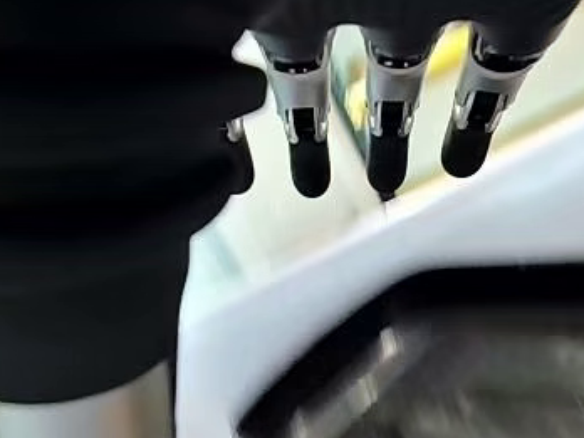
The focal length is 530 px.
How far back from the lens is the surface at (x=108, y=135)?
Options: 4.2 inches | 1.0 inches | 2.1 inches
2.1 inches
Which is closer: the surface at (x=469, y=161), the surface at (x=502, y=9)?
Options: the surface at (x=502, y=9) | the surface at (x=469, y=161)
the surface at (x=502, y=9)
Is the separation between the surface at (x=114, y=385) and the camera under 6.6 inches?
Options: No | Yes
Yes
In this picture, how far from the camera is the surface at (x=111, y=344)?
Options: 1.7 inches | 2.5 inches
2.5 inches
